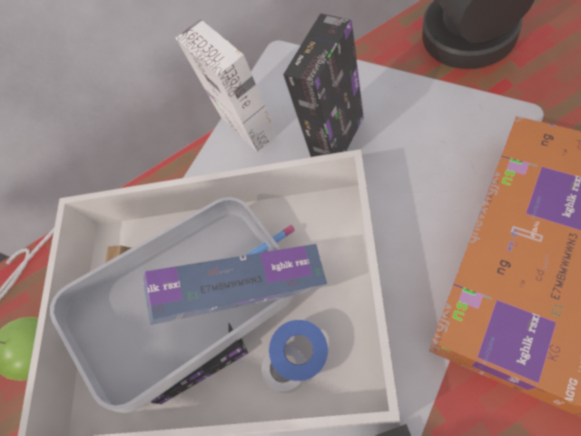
**Question:** Can you tell how far the box at (231,282) is from the camera (cm)? No need to be exact. Digits only.
**Answer:** 48

**Question:** distance the box at (231,282) and the surface at (172,245)
Measure in cm. No need to be exact. Digits only.
**Answer:** 15

**Question:** Guess how far the surface at (123,236) is from the lens. Measure in cm. No need to be exact. Digits only.
**Answer:** 67

**Question:** Report the depth value at the surface at (33,231). Measure in cm. No need to be exact. Digits only.
**Answer:** 109

